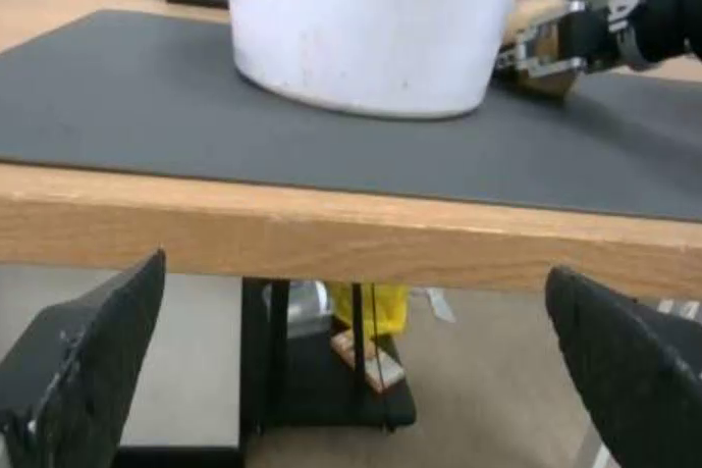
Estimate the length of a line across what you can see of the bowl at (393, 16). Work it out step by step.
Actual size ≈ 18.9 cm
Opposite edges: (230, 16), (508, 16)
Apparent size = 508 − 230 = 278 px
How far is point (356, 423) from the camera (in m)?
1.246
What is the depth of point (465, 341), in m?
1.624
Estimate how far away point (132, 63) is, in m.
0.369
